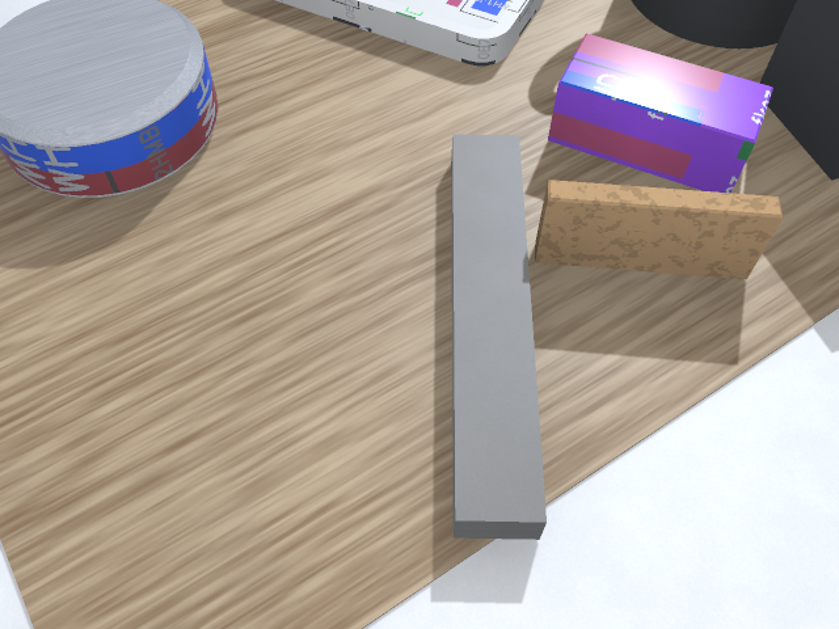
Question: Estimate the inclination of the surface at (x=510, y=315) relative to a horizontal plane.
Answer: roughly 0°

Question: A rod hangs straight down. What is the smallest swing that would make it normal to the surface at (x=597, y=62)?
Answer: roughly 0°

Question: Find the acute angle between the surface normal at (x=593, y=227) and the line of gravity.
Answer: roughly 90°

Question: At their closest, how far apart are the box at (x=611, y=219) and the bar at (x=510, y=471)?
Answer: roughly 0.2 inches

